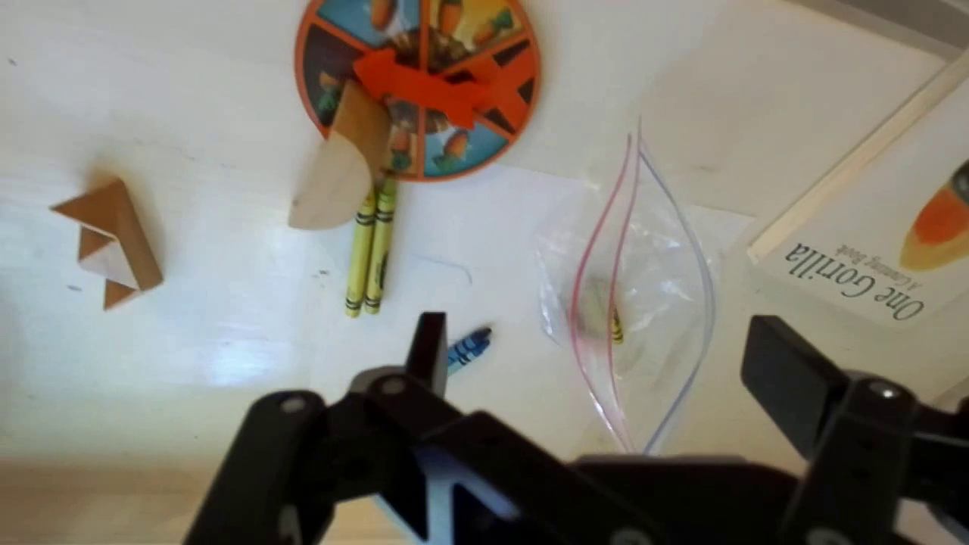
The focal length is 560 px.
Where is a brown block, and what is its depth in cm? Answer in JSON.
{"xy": [121, 245], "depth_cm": 23.8}
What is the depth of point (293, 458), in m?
0.092
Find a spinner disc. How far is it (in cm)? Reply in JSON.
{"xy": [443, 110], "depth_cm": 22.7}
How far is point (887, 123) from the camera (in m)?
0.267
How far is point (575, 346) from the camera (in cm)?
36.5
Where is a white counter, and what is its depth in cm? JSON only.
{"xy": [175, 394], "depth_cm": 34.6}
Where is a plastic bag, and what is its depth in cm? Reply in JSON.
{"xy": [661, 303], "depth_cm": 34.5}
